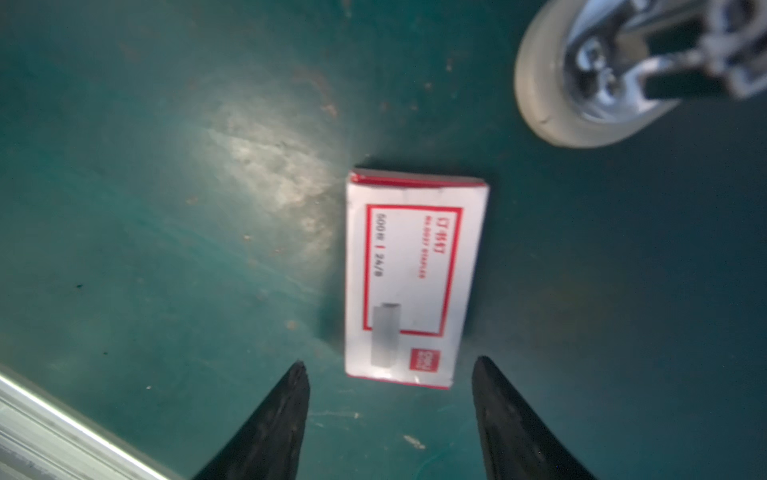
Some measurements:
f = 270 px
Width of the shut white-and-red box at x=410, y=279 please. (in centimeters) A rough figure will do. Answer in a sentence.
The span of the shut white-and-red box at x=410, y=279 from edge to edge is 4cm.
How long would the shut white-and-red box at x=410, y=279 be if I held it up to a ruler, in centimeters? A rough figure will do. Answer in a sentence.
The span of the shut white-and-red box at x=410, y=279 along its longest direction is 7cm.
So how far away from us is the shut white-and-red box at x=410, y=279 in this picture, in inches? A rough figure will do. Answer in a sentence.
The depth of the shut white-and-red box at x=410, y=279 is 3in.
